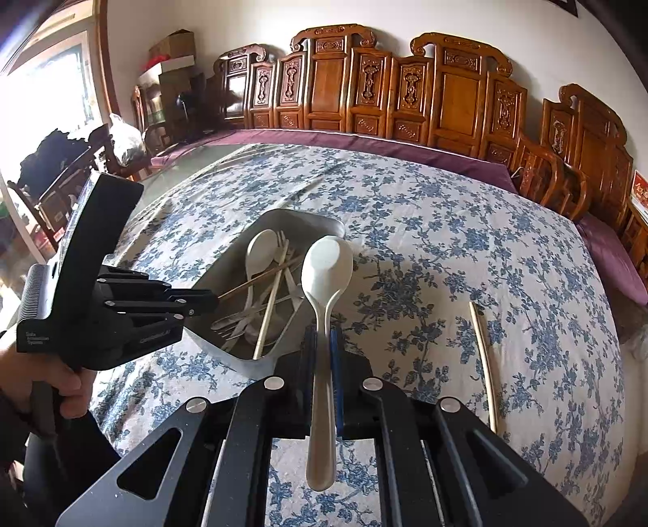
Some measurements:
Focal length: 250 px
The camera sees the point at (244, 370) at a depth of 20.9 cm.
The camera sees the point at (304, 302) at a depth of 23.0 cm.
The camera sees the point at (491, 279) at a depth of 30.3 cm.
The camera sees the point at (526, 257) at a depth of 33.2 cm.
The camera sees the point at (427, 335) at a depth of 25.4 cm.
